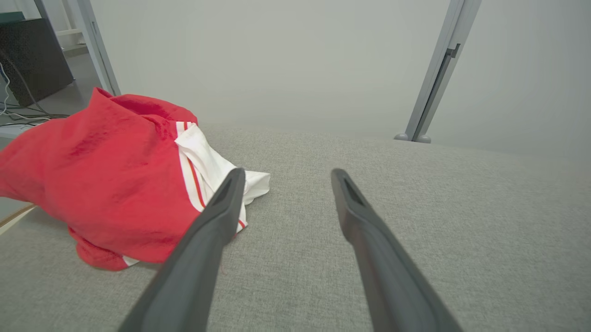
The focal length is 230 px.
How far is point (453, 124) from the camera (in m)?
0.650
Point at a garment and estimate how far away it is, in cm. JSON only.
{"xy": [117, 166], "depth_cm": 20.7}
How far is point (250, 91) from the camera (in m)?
0.686
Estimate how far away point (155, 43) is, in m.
0.649
